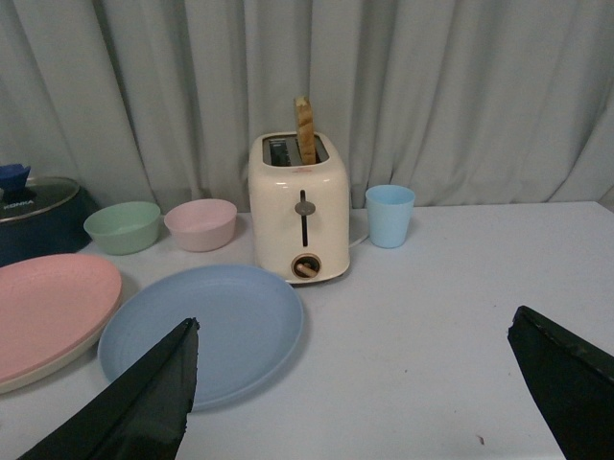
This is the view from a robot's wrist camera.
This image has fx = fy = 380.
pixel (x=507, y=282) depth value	21.1 inches
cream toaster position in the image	(x=298, y=221)
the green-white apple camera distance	not found
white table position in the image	(x=432, y=316)
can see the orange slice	false
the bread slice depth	20.1 inches
